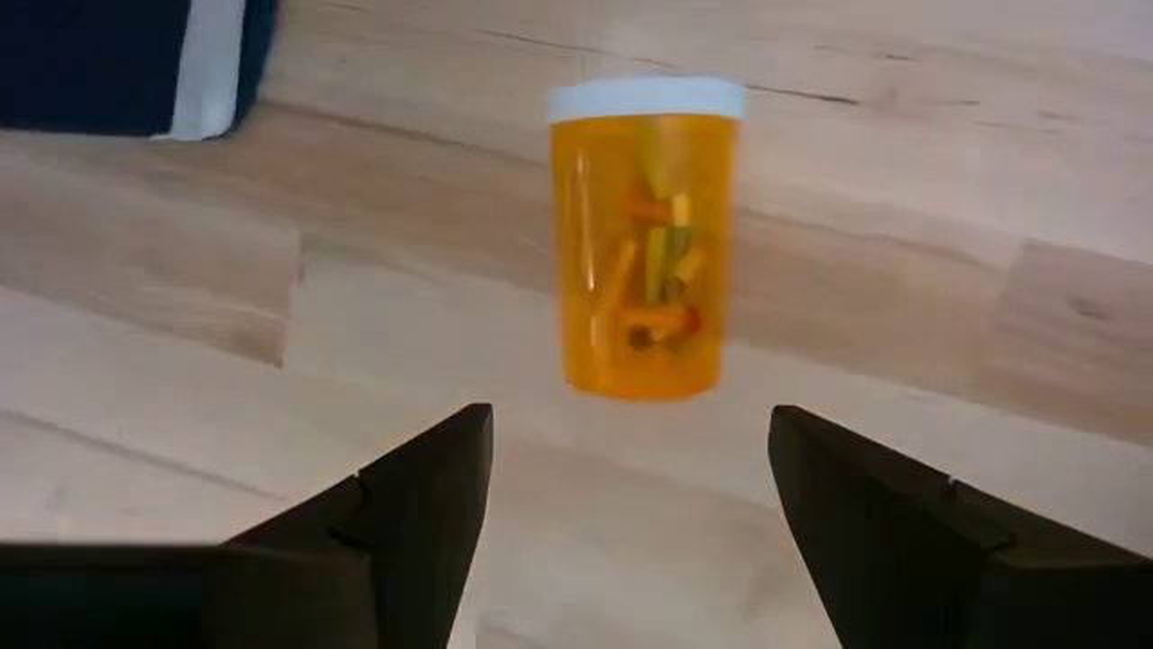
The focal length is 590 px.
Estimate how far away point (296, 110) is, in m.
0.170
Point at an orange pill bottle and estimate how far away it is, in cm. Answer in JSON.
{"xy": [644, 253], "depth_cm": 14.1}
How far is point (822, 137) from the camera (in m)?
0.148
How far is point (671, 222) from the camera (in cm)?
14.0
